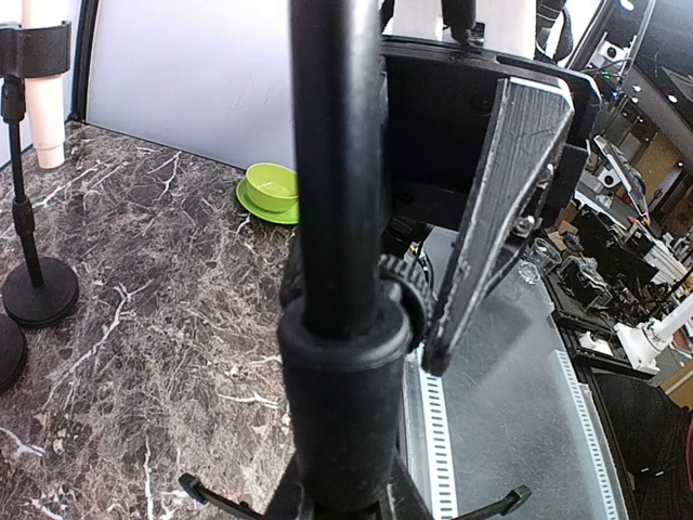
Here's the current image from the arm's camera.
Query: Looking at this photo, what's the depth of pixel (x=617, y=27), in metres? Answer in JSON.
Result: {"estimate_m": 0.504}
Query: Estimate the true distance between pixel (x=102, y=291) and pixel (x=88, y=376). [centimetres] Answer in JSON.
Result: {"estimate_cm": 12.3}
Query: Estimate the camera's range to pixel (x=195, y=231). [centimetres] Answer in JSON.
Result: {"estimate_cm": 56.3}
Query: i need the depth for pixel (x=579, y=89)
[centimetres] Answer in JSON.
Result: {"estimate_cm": 9.6}
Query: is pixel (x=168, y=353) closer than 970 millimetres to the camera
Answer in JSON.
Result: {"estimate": true}
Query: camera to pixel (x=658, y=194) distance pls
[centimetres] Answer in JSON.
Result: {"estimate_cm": 407.9}
